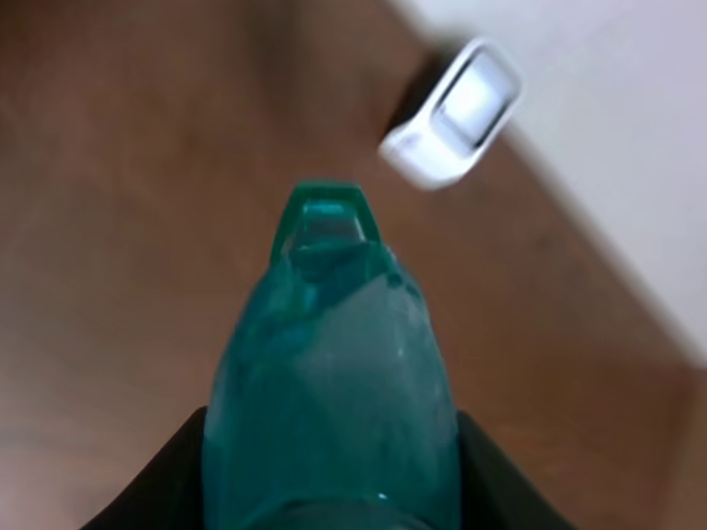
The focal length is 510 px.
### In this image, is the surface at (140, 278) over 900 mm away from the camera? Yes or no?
No.

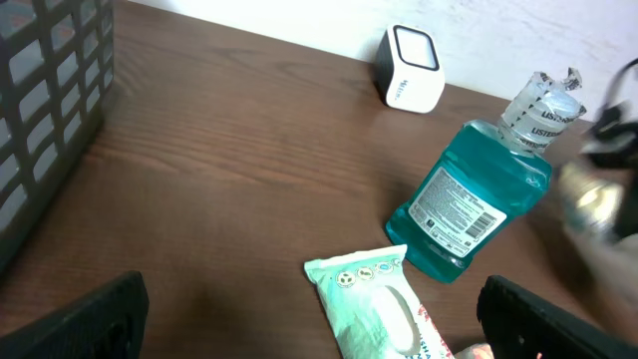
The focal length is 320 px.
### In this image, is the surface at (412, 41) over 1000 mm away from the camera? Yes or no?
No.

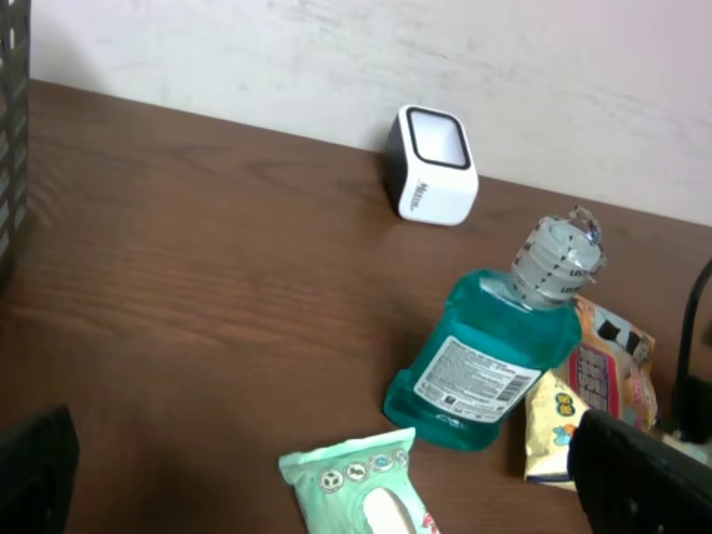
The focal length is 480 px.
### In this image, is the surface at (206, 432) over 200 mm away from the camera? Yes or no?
Yes.

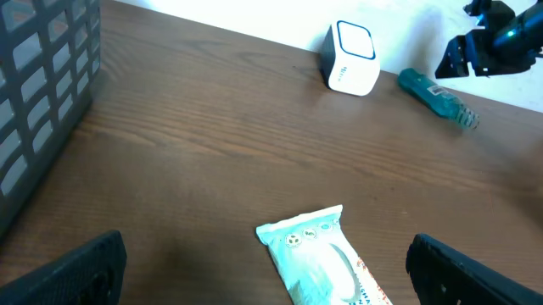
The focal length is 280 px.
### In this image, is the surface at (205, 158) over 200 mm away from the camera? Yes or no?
Yes.

